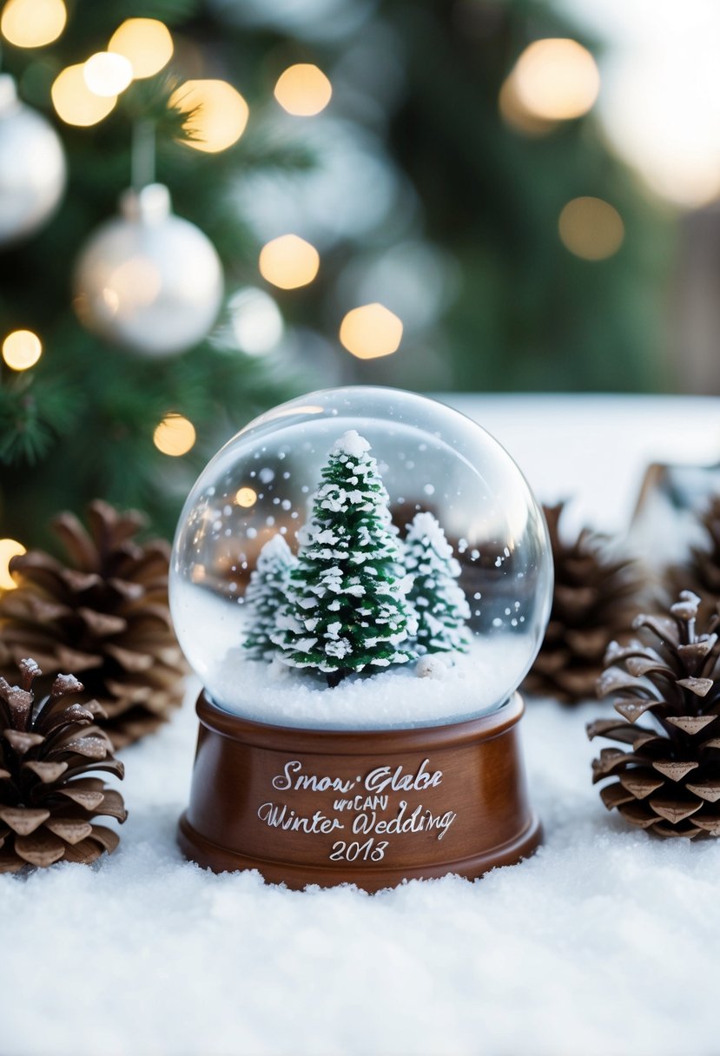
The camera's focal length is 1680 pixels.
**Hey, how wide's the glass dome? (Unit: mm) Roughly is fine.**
96

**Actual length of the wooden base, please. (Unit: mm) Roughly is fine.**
89

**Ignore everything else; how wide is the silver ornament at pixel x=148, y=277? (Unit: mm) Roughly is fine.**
60

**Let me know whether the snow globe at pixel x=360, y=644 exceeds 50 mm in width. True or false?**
True.

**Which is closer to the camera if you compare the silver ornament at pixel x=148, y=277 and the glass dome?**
glass dome

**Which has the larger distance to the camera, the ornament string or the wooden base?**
ornament string

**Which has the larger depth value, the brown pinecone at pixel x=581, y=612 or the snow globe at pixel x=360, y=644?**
brown pinecone

